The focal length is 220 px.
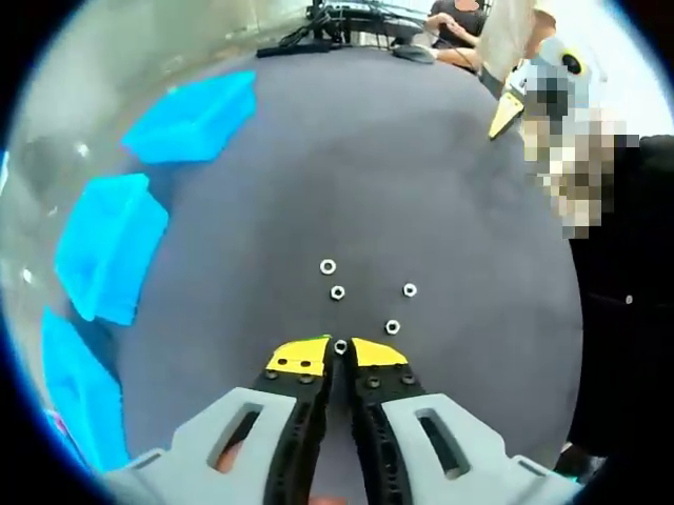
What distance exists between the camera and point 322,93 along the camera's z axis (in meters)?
0.251

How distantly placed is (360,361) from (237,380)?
84 mm

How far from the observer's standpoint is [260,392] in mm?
56

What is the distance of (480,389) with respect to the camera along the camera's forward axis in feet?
0.338

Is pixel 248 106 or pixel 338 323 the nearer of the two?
pixel 338 323

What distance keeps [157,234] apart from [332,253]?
15.4 cm

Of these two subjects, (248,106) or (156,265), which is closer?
(156,265)

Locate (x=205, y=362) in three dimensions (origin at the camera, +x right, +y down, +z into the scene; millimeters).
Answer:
(-89, 76, 109)

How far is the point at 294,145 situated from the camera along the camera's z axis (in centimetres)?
19.6

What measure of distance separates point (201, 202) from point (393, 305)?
0.175 m

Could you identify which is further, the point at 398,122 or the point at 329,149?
the point at 398,122

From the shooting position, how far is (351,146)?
196mm

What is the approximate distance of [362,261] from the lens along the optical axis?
0.144 m

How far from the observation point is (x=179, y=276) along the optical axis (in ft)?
0.441

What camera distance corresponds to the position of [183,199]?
0.548ft

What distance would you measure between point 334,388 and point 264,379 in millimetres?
59

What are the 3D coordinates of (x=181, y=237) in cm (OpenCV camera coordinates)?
(-13.4, -0.6, 14.9)

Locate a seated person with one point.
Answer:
[455, 15]
